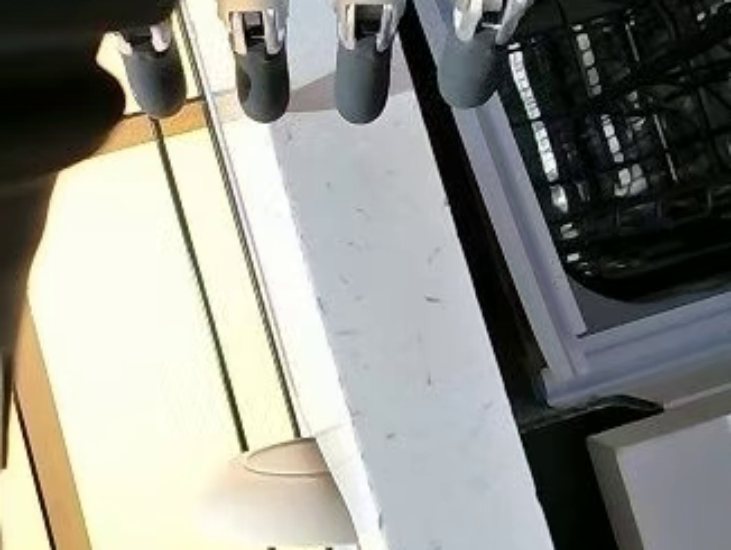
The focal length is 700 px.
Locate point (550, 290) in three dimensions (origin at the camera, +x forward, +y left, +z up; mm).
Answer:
(248, -61, -5)

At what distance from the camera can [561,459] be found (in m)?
0.248

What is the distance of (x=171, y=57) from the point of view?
15.2 cm

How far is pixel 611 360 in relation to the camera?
0.257 metres

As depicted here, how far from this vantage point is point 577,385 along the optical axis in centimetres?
25.0

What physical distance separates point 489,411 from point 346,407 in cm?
4.4

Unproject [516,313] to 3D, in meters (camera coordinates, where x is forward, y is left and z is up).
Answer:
(0.246, -0.049, -0.013)

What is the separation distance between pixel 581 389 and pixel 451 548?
76 mm

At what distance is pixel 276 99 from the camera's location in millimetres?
173

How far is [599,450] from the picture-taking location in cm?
24.8

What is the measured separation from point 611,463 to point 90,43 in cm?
22.8

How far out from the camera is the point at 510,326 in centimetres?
24.7

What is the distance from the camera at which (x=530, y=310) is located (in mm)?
245

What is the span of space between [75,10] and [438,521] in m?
0.179

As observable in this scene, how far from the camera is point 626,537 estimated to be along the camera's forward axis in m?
0.248

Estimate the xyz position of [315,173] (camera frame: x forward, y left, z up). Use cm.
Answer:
(21.5, 1.6, 3.0)
